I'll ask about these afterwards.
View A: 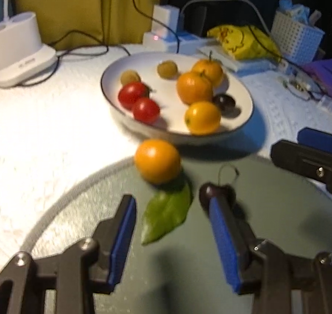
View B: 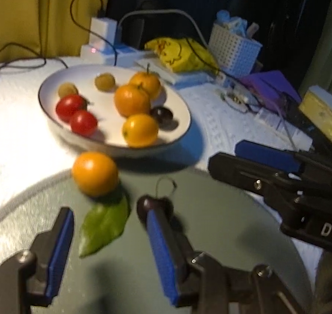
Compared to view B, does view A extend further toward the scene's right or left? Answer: left
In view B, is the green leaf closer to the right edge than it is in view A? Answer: no
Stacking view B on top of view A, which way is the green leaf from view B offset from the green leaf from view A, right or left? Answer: left
